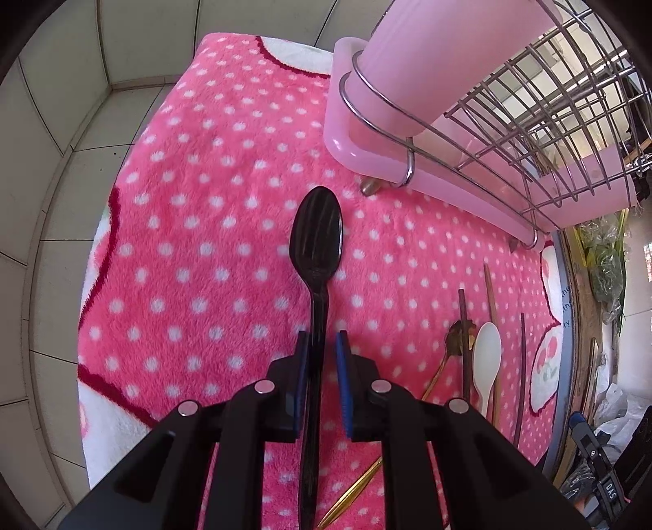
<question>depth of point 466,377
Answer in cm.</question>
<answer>The camera is 15.0 cm from point 466,377.</answer>
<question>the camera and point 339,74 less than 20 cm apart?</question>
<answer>Yes</answer>
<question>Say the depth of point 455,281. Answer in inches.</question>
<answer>6.8 in from the camera.</answer>
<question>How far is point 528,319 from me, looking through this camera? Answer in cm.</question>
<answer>The depth is 20.7 cm.</answer>
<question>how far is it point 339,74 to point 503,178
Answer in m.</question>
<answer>Around 0.134 m.</answer>
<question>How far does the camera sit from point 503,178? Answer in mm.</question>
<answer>132 mm.</answer>
